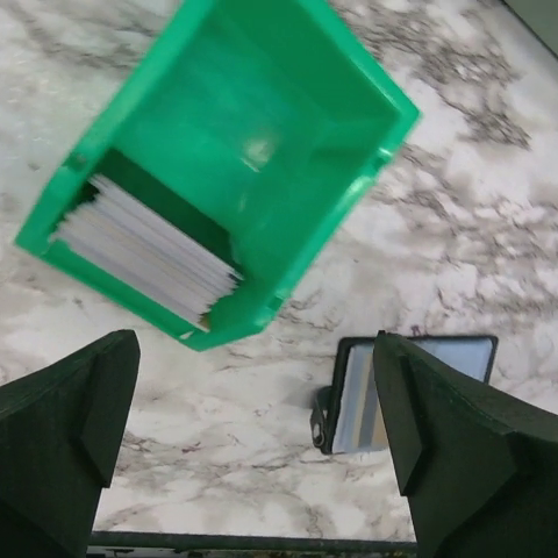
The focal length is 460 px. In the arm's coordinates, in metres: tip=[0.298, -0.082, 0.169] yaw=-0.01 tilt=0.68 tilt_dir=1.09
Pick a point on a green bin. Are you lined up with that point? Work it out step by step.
Green bin: at (250, 129)
Where the gripper would land if lowered vertically: (196, 269)
Offset right in the picture ≈ 0.046 m
Offset up in the picture ≈ 0.072 m
Picture right, in the arm's axes = (cos(yaw), sin(yaw)) = (cos(-0.01), sin(-0.01)) = (1.000, -0.010)
Picture up, in the arm's axes = (-sin(yaw), cos(yaw)) = (0.010, 1.000)
Move = offset right × picture right + offset up × picture up = 0.046 × (1.000, -0.010) + 0.072 × (0.010, 1.000) = (0.047, 0.072) m
New position = tip + move = (0.298, -0.082) + (0.047, 0.072) = (0.345, -0.010) m
Distance to move = √(0.047² + 0.072²) = 0.086 m
Lined up (within 0.02 m)? 0.086 ≥ 0.02, so no
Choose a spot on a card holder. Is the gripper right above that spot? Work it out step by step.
Card holder: at (359, 396)
Where the gripper would land if lowered vertically: (196, 269)
Offset right in the picture ≈ 0.132 m
Offset up in the picture ≈ -0.128 m
Picture right, in the arm's axes = (cos(yaw), sin(yaw)) = (cos(-0.01), sin(-0.01)) = (1.000, -0.010)
Picture up, in the arm's axes = (-sin(yaw), cos(yaw)) = (0.010, 1.000)
Move = offset right × picture right + offset up × picture up = 0.132 × (1.000, -0.010) + (-0.128) × (0.010, 1.000) = (0.131, -0.129) m
New position = tip + move = (0.298, -0.082) + (0.131, -0.129) = (0.429, -0.211) m
Distance to move = √(0.131² + (-0.129)²) = 0.184 m
Lined up (within 0.02 m)? 0.184 ≥ 0.02, so no
